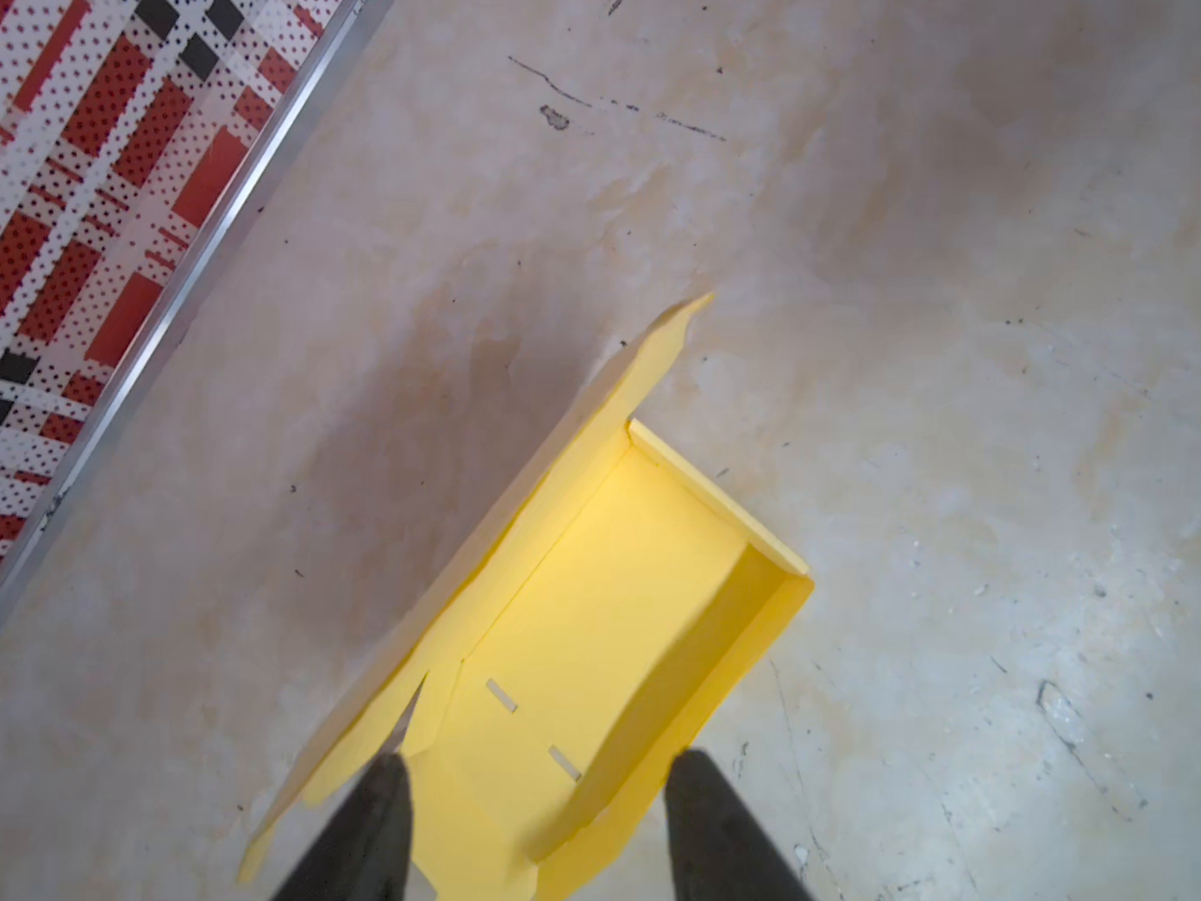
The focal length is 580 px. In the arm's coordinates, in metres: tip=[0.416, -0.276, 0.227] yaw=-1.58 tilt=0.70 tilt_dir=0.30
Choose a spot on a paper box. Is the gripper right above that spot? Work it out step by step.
Paper box: at (616, 593)
Spot straight below the gripper: (640, 643)
Offset right in the image ~ -0.011 m
Offset up in the image ~ 0.023 m
Image right, in the arm's axes = (cos(yaw), sin(yaw)) = (cos(-1.58), sin(-1.58)) = (-0.009, -1.000)
Image up, in the arm's axes = (-sin(yaw), cos(yaw)) = (1.000, -0.009)
Move = offset right * image right + offset up * image up = -0.011 * (-0.009, -1.000) + 0.023 * (1.000, -0.009) = (0.023, 0.011) m
Goal = tip + move = (0.416, -0.276) + (0.023, 0.011) = (0.439, -0.265) m
Distance to move = sqrt(0.023**2 + 0.011**2) = 0.025 m
Lined up (within 0.02 m)? 0.025 >= 0.02, so no
